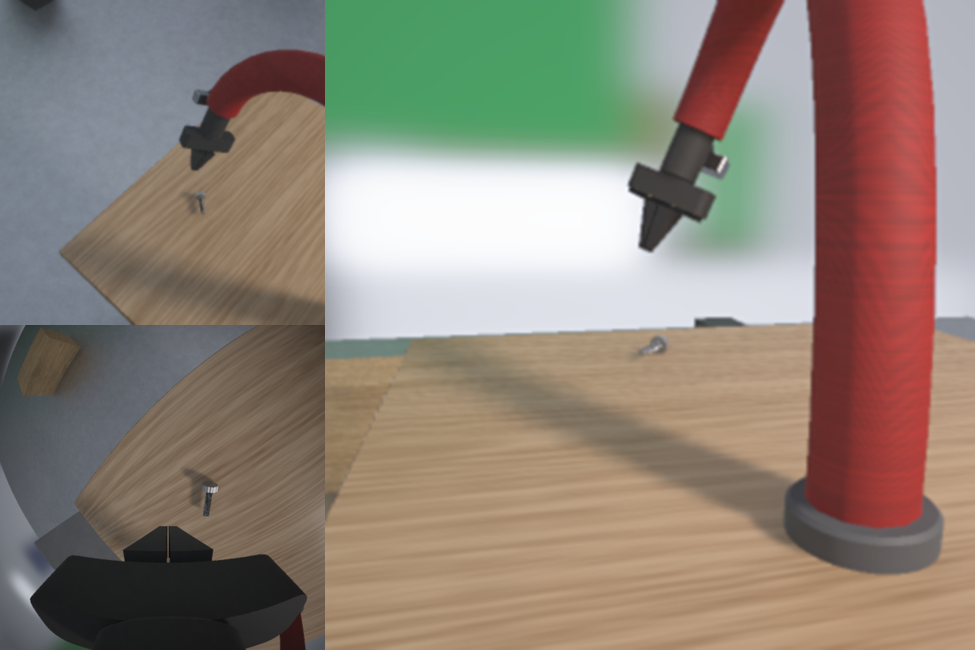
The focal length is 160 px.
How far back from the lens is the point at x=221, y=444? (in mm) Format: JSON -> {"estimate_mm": 209}
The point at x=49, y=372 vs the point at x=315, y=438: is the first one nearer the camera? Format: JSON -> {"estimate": false}
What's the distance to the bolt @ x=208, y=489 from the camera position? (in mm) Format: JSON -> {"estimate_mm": 215}
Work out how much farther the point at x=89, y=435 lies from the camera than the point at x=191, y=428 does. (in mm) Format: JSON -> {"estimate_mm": 1205}
